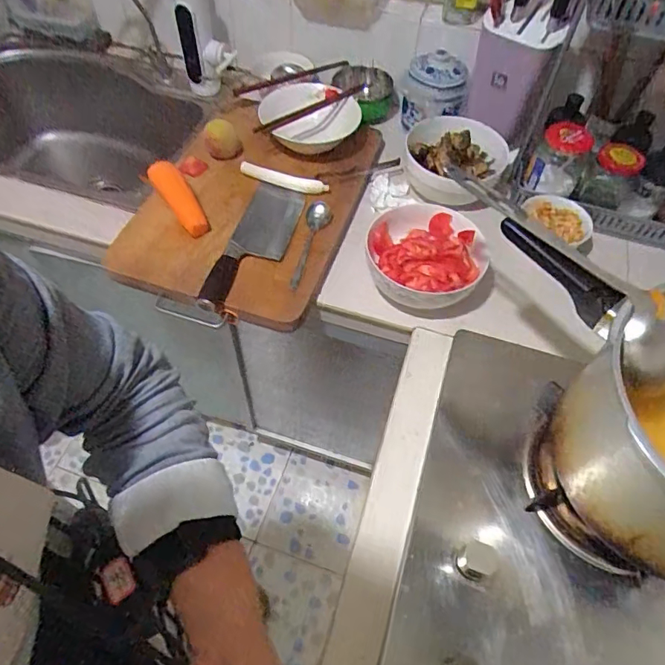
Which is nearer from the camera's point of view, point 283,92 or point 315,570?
point 283,92

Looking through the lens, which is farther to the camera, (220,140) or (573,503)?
(220,140)

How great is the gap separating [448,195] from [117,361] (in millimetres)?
658

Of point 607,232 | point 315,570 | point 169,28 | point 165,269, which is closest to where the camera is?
point 165,269

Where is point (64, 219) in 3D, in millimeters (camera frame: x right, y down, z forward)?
(-437, -185, 813)

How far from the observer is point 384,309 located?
744 millimetres

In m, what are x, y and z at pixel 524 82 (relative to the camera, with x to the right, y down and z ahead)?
(0.333, -0.435, 0.868)

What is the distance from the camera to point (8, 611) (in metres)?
0.25

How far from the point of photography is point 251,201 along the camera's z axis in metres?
0.86

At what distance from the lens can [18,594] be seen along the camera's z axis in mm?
253

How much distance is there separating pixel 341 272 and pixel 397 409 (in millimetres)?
225

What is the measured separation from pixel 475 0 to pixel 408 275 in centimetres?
60.2

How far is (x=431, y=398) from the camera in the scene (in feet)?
2.18

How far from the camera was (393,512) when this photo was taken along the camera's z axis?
0.58m

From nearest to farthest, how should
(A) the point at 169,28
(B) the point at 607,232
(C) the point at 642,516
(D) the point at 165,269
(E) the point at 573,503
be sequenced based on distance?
(C) the point at 642,516 < (E) the point at 573,503 < (D) the point at 165,269 < (B) the point at 607,232 < (A) the point at 169,28

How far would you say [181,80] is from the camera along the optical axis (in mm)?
1067

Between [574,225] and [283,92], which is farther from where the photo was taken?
[283,92]

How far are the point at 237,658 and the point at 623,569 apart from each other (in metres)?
0.44

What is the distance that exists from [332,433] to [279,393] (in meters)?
0.18

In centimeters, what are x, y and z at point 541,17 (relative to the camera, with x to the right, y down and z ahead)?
(30.5, -46.1, 73.0)

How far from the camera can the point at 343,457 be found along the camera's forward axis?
4.204 ft

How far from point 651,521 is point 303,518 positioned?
103.6 cm

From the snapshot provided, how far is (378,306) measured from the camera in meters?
0.74
